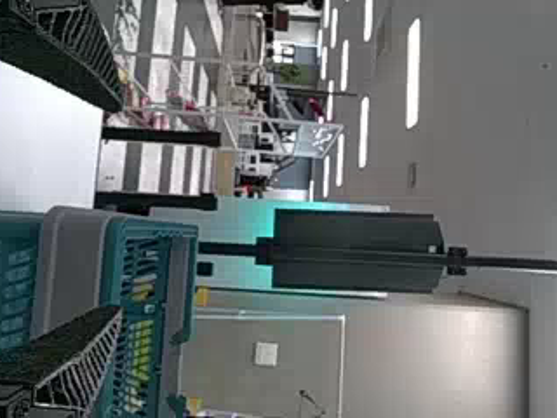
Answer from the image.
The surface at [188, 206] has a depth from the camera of 1.79m.
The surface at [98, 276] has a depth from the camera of 0.29m.
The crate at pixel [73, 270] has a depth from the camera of 0.28m.
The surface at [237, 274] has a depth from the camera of 2.30m.
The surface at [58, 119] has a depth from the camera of 0.63m.
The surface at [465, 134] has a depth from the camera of 3.30m.
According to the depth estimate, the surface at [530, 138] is 2.48m from the camera.
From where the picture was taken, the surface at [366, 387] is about 2.23m away.
